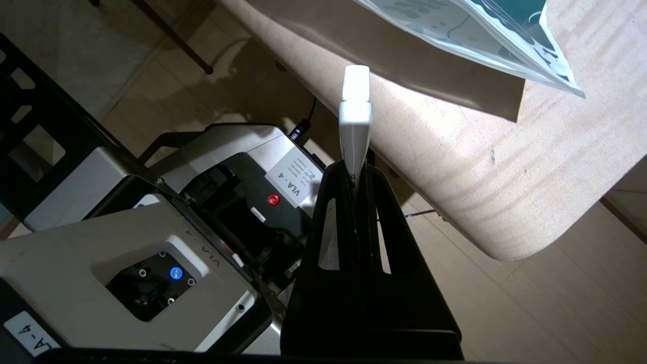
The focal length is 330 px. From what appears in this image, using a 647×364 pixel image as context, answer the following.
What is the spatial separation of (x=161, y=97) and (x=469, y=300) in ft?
3.760

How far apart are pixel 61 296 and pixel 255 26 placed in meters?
0.223

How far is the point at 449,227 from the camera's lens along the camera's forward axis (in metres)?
0.993

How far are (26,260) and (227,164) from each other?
54.7cm

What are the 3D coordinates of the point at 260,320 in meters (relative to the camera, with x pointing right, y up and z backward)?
(-0.087, -0.179, -0.422)

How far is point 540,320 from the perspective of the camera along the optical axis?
0.991 meters

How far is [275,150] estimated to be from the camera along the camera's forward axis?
2.396 feet

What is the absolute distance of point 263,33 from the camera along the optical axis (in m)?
0.234

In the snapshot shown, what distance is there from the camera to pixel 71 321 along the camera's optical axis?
0.653 feet

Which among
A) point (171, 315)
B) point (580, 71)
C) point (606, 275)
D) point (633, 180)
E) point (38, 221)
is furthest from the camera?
point (606, 275)

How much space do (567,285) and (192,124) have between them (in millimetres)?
1244

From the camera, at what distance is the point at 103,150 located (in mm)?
408

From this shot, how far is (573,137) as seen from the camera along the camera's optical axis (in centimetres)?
20.9

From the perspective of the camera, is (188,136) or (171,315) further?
(188,136)

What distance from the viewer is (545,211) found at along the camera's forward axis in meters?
0.214

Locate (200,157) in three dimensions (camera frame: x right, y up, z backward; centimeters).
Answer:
(-28.9, 5.7, -74.1)

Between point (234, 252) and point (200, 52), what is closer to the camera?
point (234, 252)

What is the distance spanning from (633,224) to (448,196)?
1059 millimetres

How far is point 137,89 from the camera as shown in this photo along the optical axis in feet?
3.292

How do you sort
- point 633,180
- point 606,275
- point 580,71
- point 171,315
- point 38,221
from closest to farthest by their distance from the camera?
point 580,71
point 171,315
point 38,221
point 633,180
point 606,275

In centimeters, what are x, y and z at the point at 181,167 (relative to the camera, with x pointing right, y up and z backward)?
(-33.4, 3.5, -74.4)

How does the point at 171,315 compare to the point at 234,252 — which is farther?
the point at 234,252

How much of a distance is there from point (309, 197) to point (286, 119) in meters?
0.346
